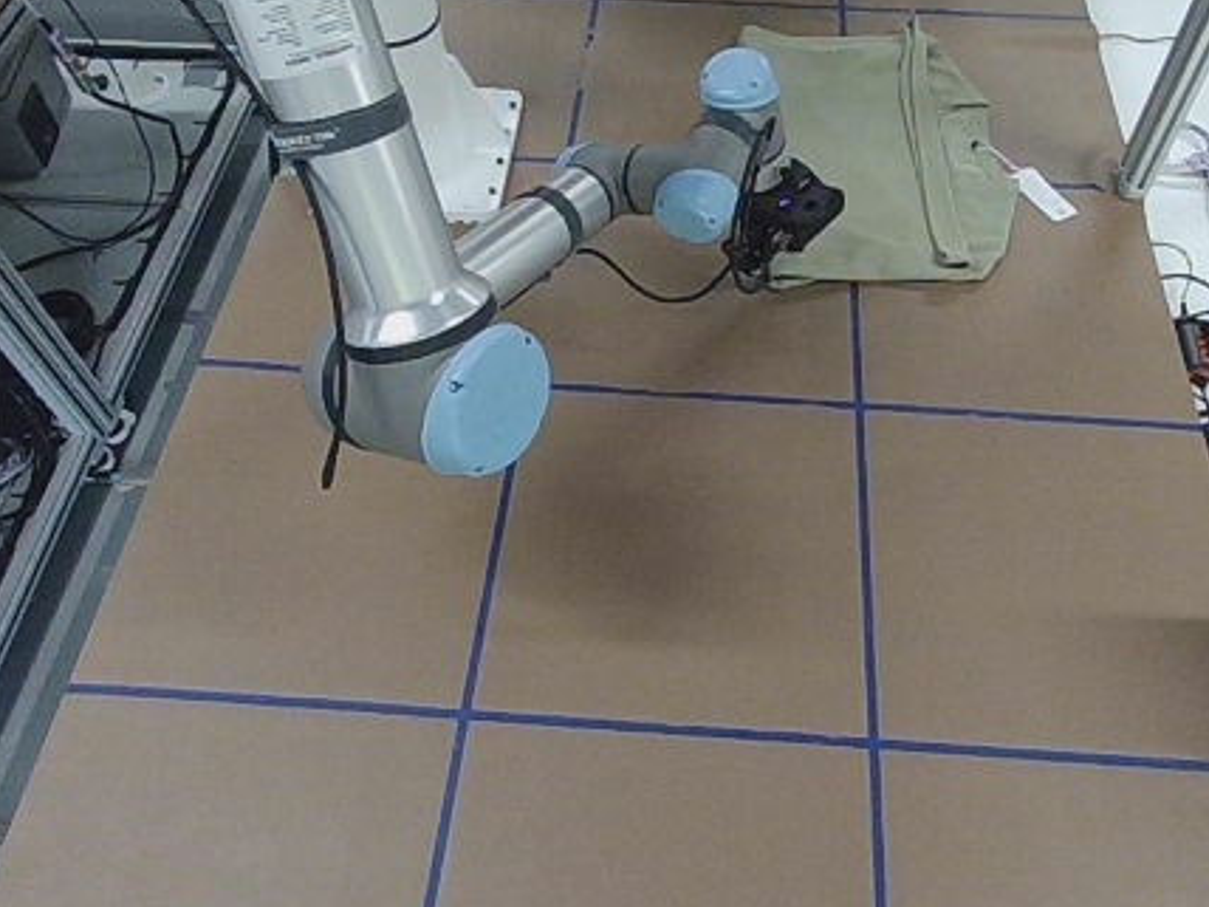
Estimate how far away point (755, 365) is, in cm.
127.0
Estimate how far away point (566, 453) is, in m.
1.194
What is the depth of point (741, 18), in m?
1.685
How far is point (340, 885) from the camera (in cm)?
93.1
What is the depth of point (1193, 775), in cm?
98.5
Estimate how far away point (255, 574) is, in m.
1.104
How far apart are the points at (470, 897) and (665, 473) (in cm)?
47.7
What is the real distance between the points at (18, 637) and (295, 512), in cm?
111.8
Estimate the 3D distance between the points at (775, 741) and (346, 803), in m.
0.409
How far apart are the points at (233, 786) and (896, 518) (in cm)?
72.3
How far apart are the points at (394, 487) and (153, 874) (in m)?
0.433
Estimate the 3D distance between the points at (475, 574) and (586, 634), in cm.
13.9
